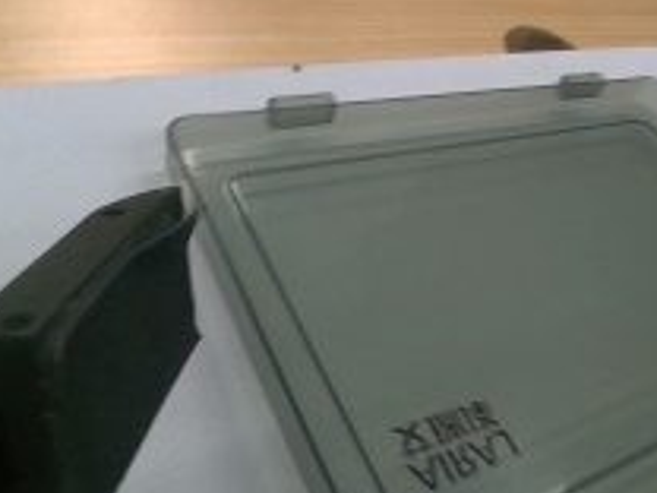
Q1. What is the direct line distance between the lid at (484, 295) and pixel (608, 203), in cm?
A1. Roughly 7.4 cm in a straight line.

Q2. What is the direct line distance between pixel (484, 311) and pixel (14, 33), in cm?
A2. Roughly 18.3 cm in a straight line.

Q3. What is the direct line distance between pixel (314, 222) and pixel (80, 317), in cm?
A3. Roughly 12.7 cm in a straight line.

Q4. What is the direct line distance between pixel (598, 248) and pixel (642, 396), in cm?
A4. Roughly 5.5 cm in a straight line.

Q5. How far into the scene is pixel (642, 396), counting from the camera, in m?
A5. I'd estimate 0.186 m.

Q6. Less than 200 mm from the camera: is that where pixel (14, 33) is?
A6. nope

